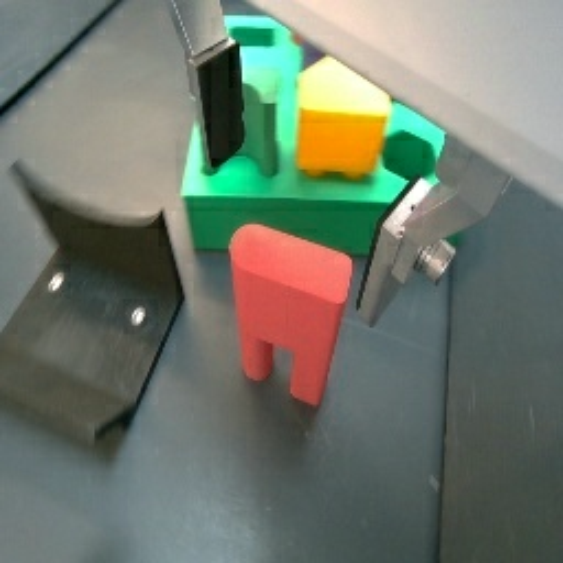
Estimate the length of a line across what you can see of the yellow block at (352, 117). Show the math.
Real span ≈ 6.3 cm
Edges: (296, 116), (389, 119)
Span in pixels = √((389 - 296)² + (119 - 116)²) = 93 px
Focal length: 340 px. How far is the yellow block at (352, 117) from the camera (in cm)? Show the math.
Distance from the camera = focal length · real span / span in pixels = 340 · 6.3 / 93 = 23.0 cm
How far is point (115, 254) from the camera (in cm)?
26.5
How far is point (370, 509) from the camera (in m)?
0.214
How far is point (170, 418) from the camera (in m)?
0.238
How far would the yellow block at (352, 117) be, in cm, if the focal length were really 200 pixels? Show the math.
Distance from the camera = focal length · real span / span in pixels = 200 · 6.3 / 93 = 13.5 cm
